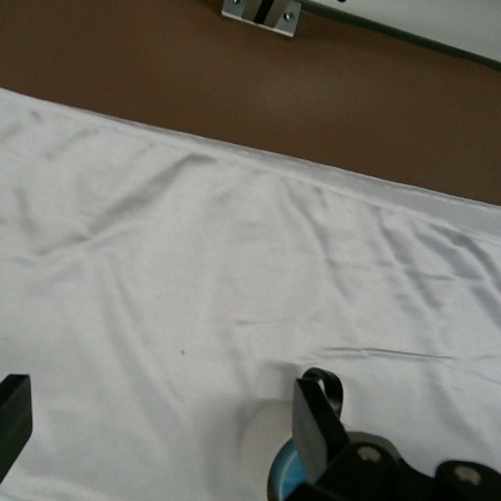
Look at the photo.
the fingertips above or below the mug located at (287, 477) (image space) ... above
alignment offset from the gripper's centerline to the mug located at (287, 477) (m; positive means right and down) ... 0.078, 0.124
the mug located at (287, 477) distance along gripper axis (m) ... 0.137
